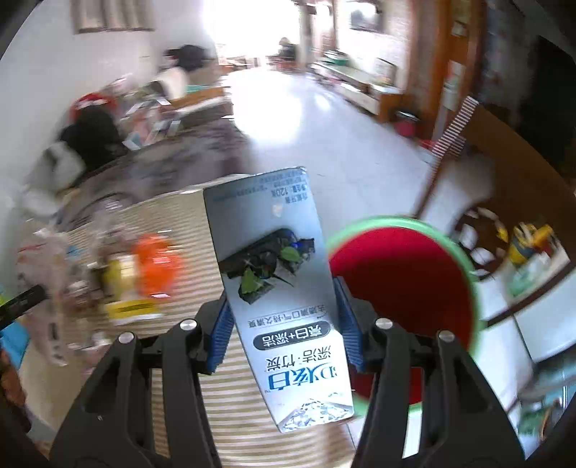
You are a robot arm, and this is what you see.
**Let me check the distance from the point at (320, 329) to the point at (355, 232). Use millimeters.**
Straight line: 196 mm.

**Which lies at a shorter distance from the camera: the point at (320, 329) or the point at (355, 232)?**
The point at (320, 329) is closest.

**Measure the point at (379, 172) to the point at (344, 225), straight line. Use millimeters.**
Close to 635 mm.

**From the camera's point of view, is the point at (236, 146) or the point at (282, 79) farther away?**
That's the point at (282, 79).

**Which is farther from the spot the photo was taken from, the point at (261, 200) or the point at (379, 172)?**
That would be the point at (379, 172).

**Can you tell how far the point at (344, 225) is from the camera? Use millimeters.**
It's about 1277 mm away.

